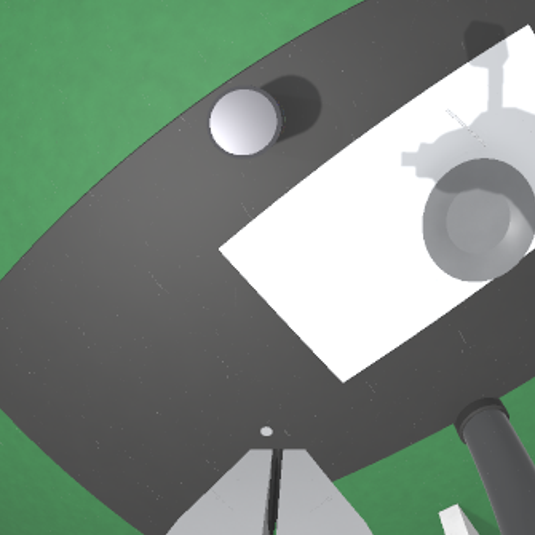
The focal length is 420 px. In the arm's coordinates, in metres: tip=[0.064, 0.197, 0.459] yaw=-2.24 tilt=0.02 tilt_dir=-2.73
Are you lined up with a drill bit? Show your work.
Drill bit: pixel (465, 126)
Spot straight below the gripper: (292, 204)
Offset right in the picture ~ 0.203 m
Offset up in the picture ~ 0.102 m
Picture right, in the arm's axes = (cos(yaw), sin(yaw)) = (cos(-2.24), sin(-2.24)) = (-0.620, -0.784)
Picture up, in the arm's axes = (-sin(yaw), cos(yaw)) = (0.784, -0.620)
Move = offset right * picture right + offset up * picture up = 0.203 * (-0.620, -0.784) + 0.102 * (0.784, -0.620) = (-0.046, -0.222) m
New position = tip + move = (0.064, 0.197) + (-0.046, -0.222) = (0.018, -0.025) m
Length of the move = sqrt((-0.046)**2 + (-0.222)**2) = 0.227 m
Lined up (within 0.02 m)? 0.227 >= 0.02, so no
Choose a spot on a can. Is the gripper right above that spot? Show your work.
Can: pixel (245, 122)
Spot straight below the gripper: (292, 204)
Offset right in the picture ~ -0.038 m
Offset up in the picture ~ 0.098 m
Picture right, in the arm's axes = (cos(yaw), sin(yaw)) = (cos(-2.24), sin(-2.24)) = (-0.620, -0.784)
Picture up, in the arm's axes = (-sin(yaw), cos(yaw)) = (0.784, -0.620)
Move = offset right * picture right + offset up * picture up = -0.038 * (-0.620, -0.784) + 0.098 * (0.784, -0.620) = (0.100, -0.031) m
New position = tip + move = (0.064, 0.197) + (0.100, -0.031) = (0.164, 0.166) m
Length of the move = sqrt(0.100**2 + (-0.031)**2) = 0.105 m
Lined up (within 0.02 m)? 0.105 >= 0.02, so no
